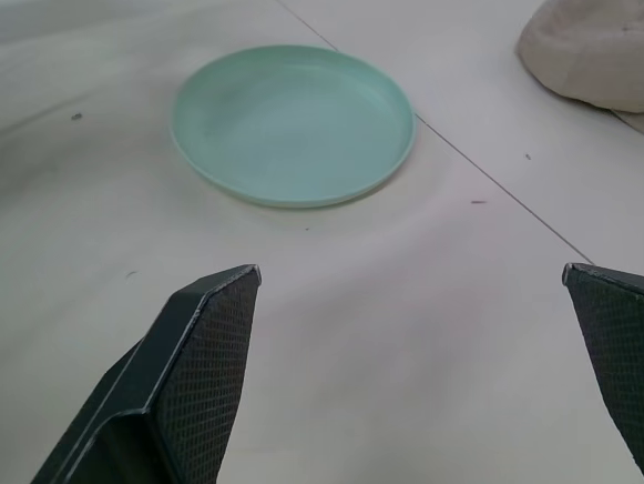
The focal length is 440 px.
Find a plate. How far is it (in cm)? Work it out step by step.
Position in the image: (286, 125)
Edge pixels: (172, 126), (415, 126)
Size in pixels = 415 − 172 = 243 px
Actual size ≈ 19.3 cm
Depth = focal length × actual size ÷ size in pixels = 440 × 19.3 ÷ 243 = 34.9 cm
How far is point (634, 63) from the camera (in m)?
0.402
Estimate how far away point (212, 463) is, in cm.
7.3
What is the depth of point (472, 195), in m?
0.356
